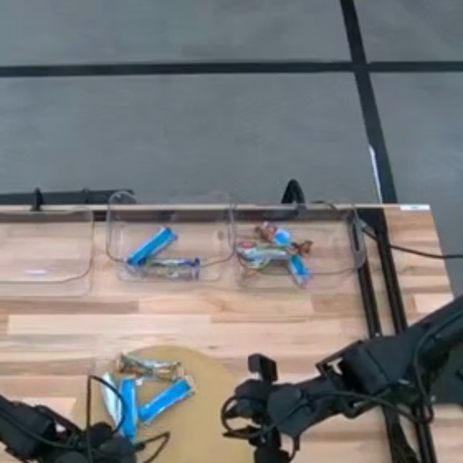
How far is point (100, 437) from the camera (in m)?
0.886
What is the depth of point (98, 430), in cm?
89.7
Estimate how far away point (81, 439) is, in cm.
90.5
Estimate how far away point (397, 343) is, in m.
0.669
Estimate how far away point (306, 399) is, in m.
0.643
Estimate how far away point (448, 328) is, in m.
0.655
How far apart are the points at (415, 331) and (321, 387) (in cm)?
14.3
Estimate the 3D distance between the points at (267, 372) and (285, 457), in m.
0.125
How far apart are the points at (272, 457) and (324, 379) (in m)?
0.138
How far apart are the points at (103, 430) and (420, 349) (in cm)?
50.9
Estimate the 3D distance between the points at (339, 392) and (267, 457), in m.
0.141
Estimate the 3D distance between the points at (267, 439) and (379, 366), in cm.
19.4
